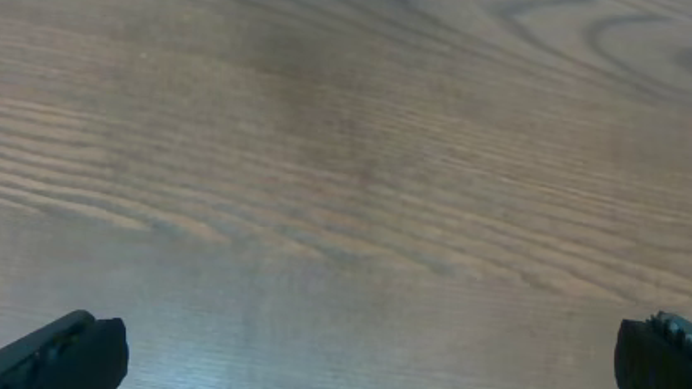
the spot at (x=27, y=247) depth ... 40.2 cm
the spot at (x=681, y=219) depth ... 48.7 cm
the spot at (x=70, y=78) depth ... 42.2 cm
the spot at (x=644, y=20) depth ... 51.3 cm
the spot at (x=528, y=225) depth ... 46.3 cm
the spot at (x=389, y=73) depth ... 46.3 cm
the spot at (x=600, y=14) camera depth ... 50.5 cm
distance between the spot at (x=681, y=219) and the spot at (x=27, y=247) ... 55.0 cm
